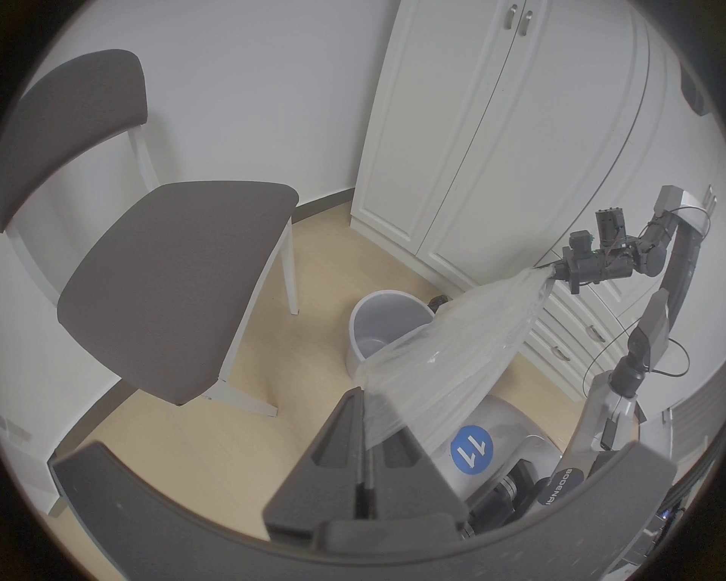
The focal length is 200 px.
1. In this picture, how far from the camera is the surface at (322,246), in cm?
The camera is 90.3 centimetres from the surface at (322,246).
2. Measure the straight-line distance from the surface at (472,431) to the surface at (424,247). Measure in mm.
Best guess: 687 millimetres.
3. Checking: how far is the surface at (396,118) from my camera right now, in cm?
Maybe 55.7 centimetres.
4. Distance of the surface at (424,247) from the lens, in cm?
Roughly 80.7 centimetres from the viewpoint.
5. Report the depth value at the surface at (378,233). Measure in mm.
The camera is 941 millimetres from the surface at (378,233).
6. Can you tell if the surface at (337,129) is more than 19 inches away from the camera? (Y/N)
Y.
